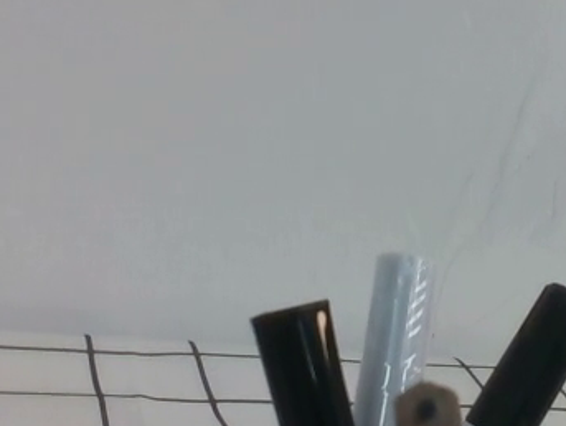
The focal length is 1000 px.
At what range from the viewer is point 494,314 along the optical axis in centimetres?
53.4

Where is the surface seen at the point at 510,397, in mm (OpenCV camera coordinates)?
(51, 41, 219)

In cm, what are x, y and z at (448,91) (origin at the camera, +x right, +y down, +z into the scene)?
(8.0, -5.9, 48.7)

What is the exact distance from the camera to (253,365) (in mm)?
483

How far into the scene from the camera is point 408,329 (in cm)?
20.5

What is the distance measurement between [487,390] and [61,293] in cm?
29.4

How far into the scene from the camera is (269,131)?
1.556ft

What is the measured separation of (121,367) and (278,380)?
0.283 metres

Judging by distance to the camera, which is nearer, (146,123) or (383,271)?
(383,271)

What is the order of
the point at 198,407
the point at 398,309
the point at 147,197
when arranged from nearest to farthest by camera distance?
the point at 398,309, the point at 198,407, the point at 147,197

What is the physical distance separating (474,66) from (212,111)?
0.129 metres

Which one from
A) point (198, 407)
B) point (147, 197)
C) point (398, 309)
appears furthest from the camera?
point (147, 197)

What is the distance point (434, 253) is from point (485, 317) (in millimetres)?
51

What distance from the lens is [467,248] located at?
0.518m

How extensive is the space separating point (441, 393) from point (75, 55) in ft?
1.195

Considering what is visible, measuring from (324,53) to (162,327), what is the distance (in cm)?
15.3

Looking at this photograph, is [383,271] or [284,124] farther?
[284,124]

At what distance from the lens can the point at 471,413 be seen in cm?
22.4

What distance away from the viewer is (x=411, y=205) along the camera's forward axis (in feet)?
1.649

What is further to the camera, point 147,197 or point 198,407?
point 147,197

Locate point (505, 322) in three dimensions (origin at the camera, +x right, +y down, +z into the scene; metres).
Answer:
(0.122, 0.060, 0.537)

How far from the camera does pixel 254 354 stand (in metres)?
0.496

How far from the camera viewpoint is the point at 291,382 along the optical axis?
7.44 inches
